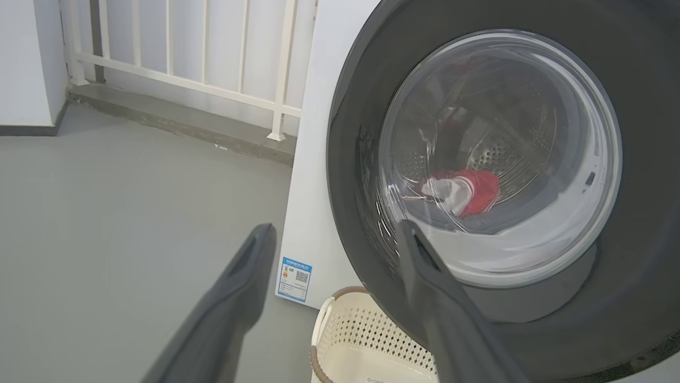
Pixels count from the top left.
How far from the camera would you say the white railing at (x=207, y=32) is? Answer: approximately 113.6 cm
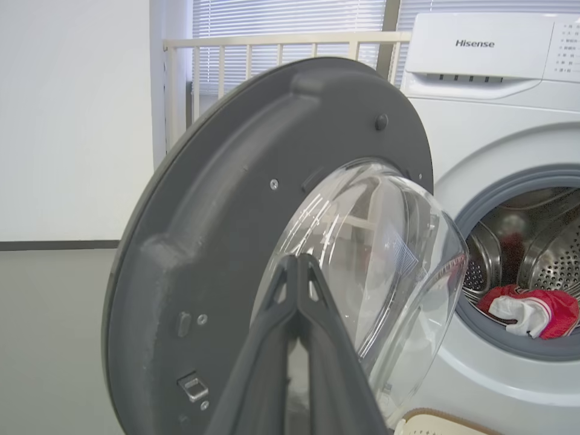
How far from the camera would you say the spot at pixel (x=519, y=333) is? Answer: approximately 49.8 cm
